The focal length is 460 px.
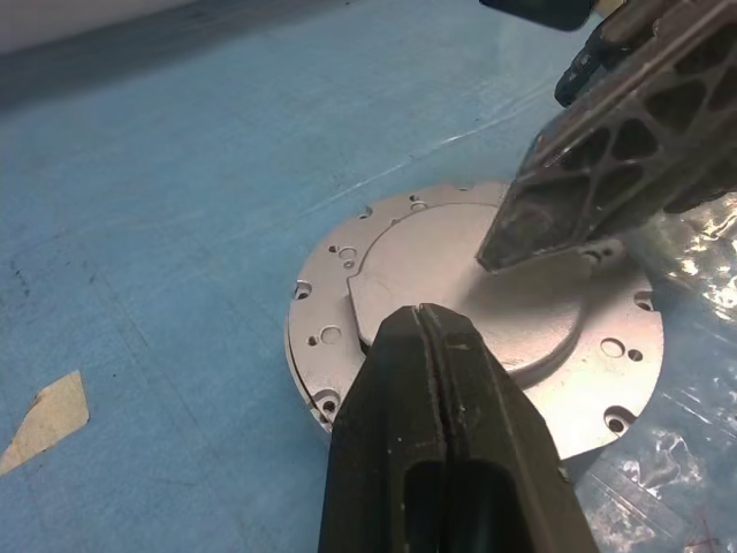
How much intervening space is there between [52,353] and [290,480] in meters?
0.108

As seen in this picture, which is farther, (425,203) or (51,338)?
(51,338)

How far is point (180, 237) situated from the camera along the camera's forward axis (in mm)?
209

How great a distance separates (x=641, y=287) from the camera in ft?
0.377

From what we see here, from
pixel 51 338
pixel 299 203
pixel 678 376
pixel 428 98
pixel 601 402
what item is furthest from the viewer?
pixel 428 98

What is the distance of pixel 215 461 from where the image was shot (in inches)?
5.26

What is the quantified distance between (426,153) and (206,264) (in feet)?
0.414

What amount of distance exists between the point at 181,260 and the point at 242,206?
0.042 meters

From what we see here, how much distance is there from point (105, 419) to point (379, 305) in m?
0.102

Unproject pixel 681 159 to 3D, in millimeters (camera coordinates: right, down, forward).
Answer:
(62, -24, 87)

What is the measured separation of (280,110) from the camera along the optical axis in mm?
291

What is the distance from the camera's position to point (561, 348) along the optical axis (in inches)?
4.03

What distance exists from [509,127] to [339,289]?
0.581ft

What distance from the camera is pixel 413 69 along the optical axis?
1.041 ft

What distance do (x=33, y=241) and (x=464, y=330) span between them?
8.90 inches

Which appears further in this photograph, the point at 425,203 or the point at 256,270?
the point at 256,270

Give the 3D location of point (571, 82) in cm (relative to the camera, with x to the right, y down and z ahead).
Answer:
(6.4, -6.2, 13.9)

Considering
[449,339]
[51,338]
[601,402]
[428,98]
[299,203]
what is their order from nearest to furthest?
[449,339] < [601,402] < [51,338] < [299,203] < [428,98]

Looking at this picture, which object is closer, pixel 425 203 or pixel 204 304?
pixel 425 203

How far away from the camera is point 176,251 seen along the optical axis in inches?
7.94

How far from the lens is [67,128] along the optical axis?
0.298 metres

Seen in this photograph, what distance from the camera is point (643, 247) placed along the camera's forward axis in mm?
180

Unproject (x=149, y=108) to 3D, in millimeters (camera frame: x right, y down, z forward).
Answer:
(-150, -119, 309)
